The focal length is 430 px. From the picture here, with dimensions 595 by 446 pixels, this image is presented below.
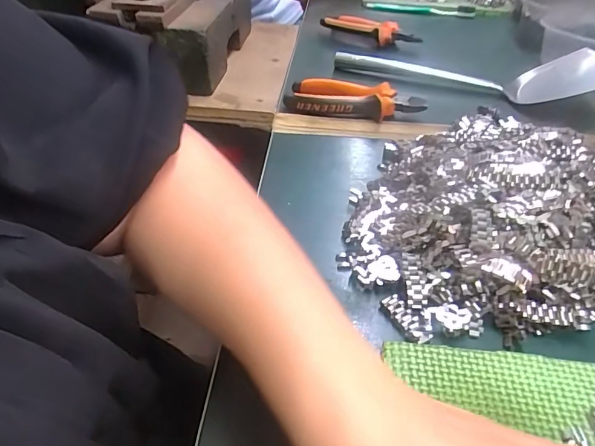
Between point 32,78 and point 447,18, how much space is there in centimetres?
77.0

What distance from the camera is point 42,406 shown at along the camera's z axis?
0.140m

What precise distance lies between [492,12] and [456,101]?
0.362m

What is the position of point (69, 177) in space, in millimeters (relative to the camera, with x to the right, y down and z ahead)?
(-103, -21, 195)

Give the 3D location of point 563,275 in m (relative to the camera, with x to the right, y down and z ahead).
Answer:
(0.172, 0.034, 0.280)

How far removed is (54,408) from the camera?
0.143 m

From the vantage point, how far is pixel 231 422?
22.3 cm

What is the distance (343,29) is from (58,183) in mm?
574

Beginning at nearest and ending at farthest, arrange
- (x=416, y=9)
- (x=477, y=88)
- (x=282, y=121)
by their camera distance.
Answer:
(x=282, y=121) < (x=477, y=88) < (x=416, y=9)

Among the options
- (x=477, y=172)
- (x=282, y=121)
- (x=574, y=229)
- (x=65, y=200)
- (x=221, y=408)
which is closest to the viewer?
(x=65, y=200)

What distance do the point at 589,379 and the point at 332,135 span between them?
1.001 ft

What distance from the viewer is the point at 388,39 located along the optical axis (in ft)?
2.055

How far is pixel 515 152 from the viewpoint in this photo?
360 mm

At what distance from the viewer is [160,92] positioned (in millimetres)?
240

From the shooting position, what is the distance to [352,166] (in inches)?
16.20

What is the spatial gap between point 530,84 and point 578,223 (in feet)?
0.978

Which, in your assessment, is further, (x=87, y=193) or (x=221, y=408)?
(x=221, y=408)

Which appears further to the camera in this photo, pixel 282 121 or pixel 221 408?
pixel 282 121

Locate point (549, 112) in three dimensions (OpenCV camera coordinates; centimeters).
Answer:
(28.4, -12.5, 48.6)

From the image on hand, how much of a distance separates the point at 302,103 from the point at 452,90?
208 mm

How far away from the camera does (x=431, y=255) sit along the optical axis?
29.1cm

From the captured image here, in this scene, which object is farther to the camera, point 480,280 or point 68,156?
point 480,280

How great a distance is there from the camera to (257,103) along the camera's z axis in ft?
1.718
